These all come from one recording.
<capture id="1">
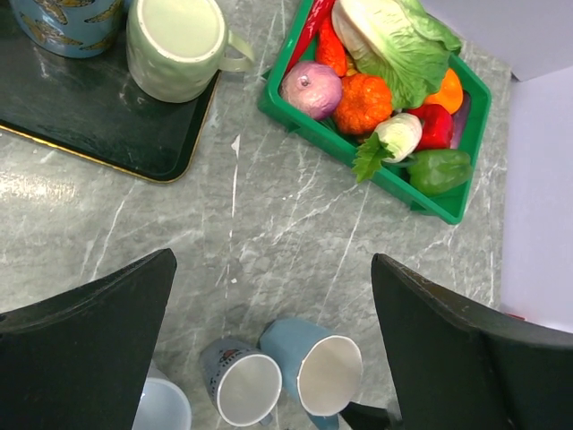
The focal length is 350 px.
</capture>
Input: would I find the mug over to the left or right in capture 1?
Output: Left
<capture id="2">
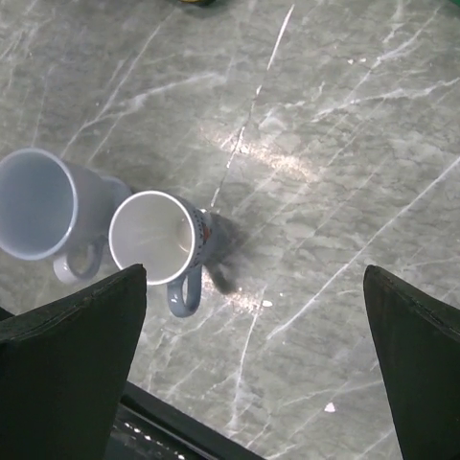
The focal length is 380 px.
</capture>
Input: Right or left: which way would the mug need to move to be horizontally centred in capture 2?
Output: Right
